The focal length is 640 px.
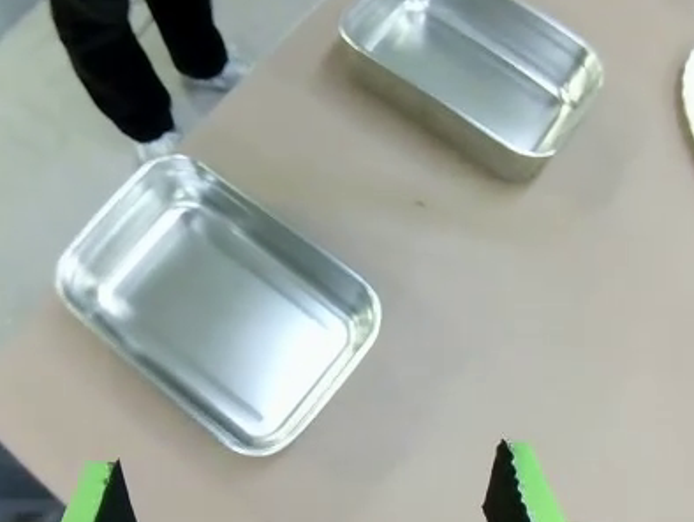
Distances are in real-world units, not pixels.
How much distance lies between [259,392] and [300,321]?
5.5 cm

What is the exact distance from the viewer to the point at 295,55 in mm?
499

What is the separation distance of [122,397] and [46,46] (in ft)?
4.86

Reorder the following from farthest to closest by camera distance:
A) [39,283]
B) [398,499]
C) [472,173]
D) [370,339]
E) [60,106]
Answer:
[60,106], [39,283], [472,173], [398,499], [370,339]

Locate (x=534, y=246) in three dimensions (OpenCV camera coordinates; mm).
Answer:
(140, -12, 462)

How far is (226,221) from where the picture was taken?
43.3 cm

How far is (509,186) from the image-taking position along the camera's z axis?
18.73 inches

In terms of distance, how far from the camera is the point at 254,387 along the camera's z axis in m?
0.41

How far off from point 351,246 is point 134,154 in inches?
45.15

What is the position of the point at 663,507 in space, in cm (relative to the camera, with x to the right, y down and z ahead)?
(23.6, 17.2, 40.5)

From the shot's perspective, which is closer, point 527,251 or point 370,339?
point 370,339

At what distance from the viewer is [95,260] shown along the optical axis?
392mm

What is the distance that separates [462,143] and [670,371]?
0.23 m

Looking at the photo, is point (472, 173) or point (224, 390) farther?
point (472, 173)

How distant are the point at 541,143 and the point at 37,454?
1.424 feet

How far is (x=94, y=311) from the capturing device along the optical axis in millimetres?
400

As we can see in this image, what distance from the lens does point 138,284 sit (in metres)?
0.42

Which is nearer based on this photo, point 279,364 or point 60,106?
point 279,364

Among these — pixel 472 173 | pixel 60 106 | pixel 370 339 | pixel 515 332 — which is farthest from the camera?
pixel 60 106

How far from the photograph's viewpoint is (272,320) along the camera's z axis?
16.73 inches

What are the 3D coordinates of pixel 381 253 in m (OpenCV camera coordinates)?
(0.024, -0.006, 0.450)

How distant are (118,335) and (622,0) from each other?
548 millimetres

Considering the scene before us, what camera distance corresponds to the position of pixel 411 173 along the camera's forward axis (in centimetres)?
47.2
